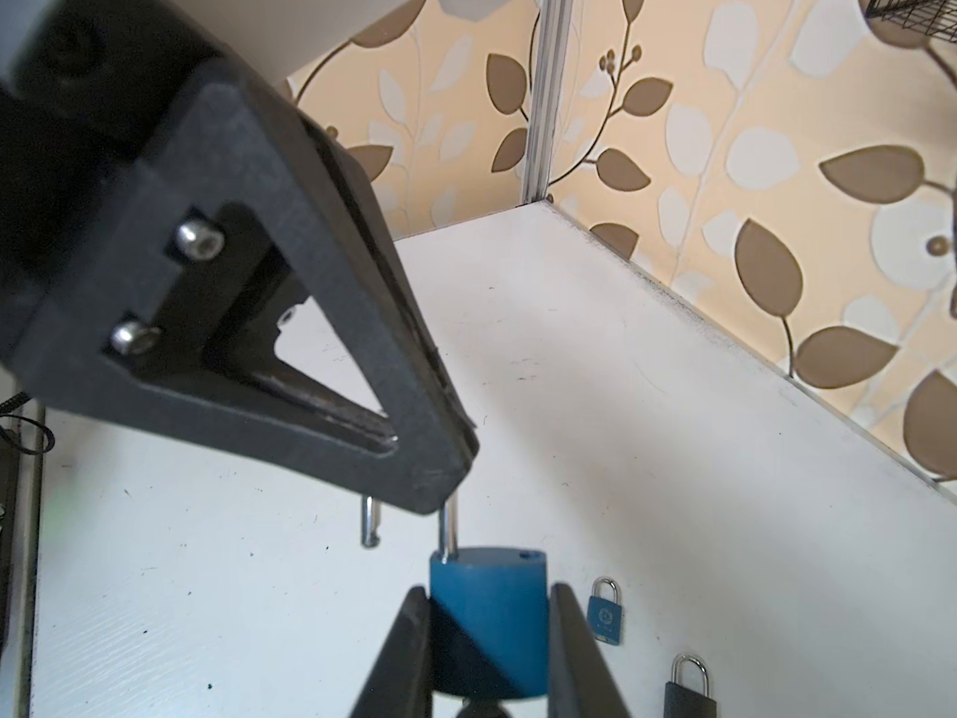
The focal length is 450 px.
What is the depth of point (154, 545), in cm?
35.6
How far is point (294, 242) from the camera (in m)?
0.081
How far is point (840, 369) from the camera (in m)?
0.514
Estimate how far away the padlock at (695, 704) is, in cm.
29.4
